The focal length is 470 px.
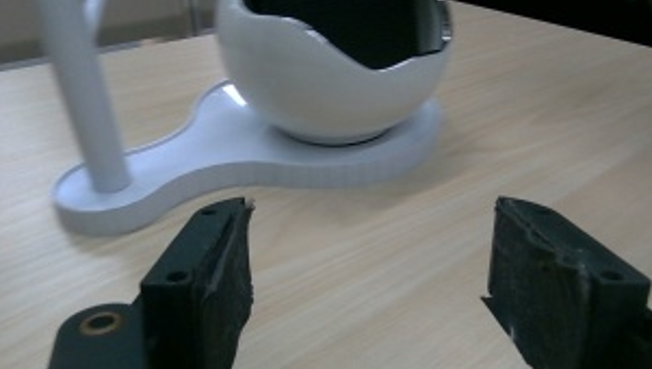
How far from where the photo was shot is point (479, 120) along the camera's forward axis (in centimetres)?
34.0

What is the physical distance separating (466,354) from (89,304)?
5.89 inches

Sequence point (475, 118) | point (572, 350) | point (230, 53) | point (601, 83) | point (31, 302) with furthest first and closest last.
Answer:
point (601, 83) → point (475, 118) → point (230, 53) → point (31, 302) → point (572, 350)

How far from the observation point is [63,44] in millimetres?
197

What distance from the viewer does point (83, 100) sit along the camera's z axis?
0.691 ft

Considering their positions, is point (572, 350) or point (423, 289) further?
point (423, 289)

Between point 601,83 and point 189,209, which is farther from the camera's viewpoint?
point 601,83

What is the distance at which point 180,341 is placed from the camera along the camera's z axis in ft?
0.23

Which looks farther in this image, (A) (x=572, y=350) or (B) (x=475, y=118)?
(B) (x=475, y=118)

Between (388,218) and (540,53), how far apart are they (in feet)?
1.08

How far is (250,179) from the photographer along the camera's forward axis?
0.866 ft

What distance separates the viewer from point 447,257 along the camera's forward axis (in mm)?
217

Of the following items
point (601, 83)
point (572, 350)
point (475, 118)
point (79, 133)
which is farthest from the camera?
point (601, 83)

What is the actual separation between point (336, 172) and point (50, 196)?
0.511 feet

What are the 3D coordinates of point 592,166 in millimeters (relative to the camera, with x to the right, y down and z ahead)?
(165, -11, 288)

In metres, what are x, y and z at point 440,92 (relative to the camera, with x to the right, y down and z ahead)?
(0.094, -0.075, 0.385)

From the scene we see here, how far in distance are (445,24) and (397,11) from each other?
29mm

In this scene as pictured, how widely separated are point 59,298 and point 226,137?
0.13 m

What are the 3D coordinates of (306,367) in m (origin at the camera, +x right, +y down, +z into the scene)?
(-0.007, 0.065, 0.166)

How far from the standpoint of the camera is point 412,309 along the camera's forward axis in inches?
7.45

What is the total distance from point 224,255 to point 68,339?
2.8cm

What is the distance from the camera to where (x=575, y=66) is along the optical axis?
1.432 ft

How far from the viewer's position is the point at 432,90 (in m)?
0.26
